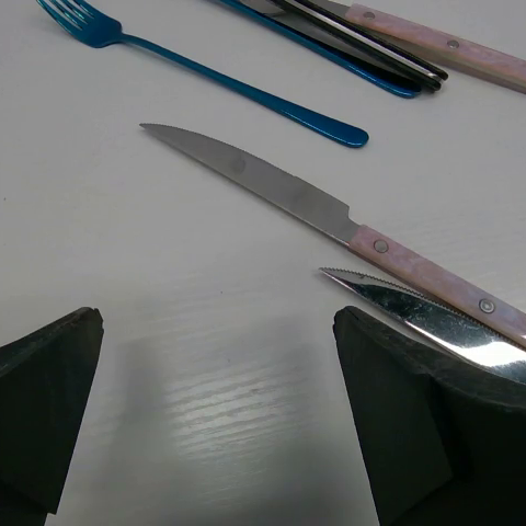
If objects are stored in an array ordered by image column, with index 0 at the left, which gets index 0: the blue fork at (91, 26) or the knife at (278, 186)?
A. the blue fork B. the knife
Answer:
A
Suppose the knife at (278, 186) stays put and the blue fork at (91, 26) is blown toward it. Would the blue fork at (91, 26) drift to the right in the photo?
A. yes B. no
Answer:
A
